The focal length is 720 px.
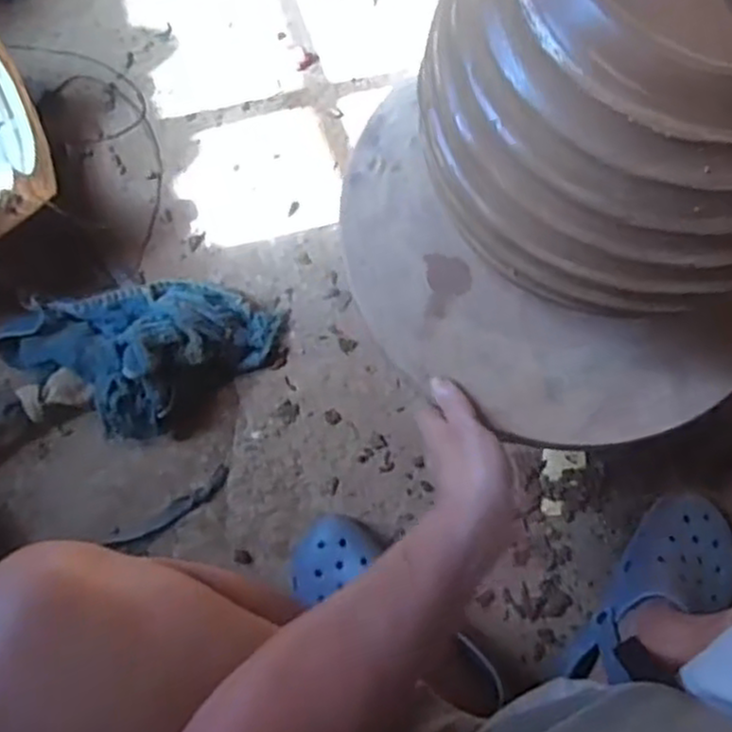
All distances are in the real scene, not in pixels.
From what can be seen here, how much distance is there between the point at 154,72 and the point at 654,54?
0.846 meters

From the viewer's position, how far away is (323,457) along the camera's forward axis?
85.7cm

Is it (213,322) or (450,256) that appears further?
(213,322)

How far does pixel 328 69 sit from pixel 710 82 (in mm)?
736

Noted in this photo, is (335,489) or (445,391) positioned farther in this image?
(335,489)

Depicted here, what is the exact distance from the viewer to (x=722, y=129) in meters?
0.312

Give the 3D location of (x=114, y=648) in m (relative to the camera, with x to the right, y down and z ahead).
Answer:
(-0.133, 0.148, 0.414)

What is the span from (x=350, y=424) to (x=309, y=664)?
0.455 metres

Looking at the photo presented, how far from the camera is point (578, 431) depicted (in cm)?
59.5

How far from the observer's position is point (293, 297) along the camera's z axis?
90.4cm

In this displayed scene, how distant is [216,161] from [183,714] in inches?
27.85

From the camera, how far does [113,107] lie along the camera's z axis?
967mm

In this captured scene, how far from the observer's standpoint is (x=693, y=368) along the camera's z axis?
595 millimetres

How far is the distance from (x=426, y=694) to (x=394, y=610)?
10.4 centimetres

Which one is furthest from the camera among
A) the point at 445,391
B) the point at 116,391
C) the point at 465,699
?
the point at 116,391

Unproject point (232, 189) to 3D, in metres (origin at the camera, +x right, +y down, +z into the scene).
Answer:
(-0.175, -0.234, 0.938)

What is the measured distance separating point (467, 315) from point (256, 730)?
1.116 feet

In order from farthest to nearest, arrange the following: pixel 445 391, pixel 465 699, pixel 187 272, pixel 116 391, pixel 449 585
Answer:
pixel 187 272
pixel 116 391
pixel 465 699
pixel 445 391
pixel 449 585

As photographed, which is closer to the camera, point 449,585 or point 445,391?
point 449,585

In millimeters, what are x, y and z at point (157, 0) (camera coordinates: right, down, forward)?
(-302, -530, 1011)

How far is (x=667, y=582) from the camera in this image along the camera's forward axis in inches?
28.32

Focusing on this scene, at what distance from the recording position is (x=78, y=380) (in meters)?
0.842

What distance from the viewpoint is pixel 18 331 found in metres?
0.863
